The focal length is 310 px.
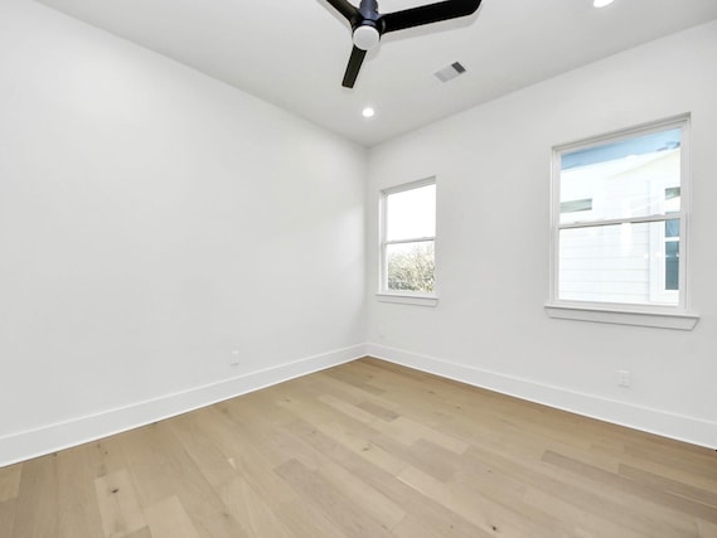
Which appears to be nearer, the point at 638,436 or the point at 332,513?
the point at 332,513

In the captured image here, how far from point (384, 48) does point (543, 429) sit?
3.06 metres

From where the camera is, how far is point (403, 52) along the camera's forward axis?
2388 millimetres

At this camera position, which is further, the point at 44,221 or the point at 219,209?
the point at 219,209

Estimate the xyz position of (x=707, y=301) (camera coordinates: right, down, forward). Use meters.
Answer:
(2.29, 0.22, 2.18)

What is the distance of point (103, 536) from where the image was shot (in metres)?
1.29

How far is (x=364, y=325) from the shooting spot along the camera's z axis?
13.7 feet

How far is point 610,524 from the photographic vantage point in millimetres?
1488

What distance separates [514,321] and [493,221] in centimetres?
98

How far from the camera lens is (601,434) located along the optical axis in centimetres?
230

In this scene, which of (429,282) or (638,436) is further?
(429,282)

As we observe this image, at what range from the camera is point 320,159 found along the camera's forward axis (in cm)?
358

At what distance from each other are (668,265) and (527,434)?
5.21 feet

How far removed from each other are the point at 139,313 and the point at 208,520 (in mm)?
1524

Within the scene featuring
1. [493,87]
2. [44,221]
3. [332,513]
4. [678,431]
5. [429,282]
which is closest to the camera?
[332,513]

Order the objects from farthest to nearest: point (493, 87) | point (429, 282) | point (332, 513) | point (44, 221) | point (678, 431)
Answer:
point (429, 282)
point (493, 87)
point (678, 431)
point (44, 221)
point (332, 513)

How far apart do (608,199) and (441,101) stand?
66.4 inches

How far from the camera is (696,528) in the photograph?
4.87 ft

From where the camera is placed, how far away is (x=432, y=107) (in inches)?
126

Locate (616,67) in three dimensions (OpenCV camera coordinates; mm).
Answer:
(1953, -1534, 2474)

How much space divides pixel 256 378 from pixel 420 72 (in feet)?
10.2

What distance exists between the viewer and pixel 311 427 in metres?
2.27

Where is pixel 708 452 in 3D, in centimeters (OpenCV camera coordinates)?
(221, 117, 210)
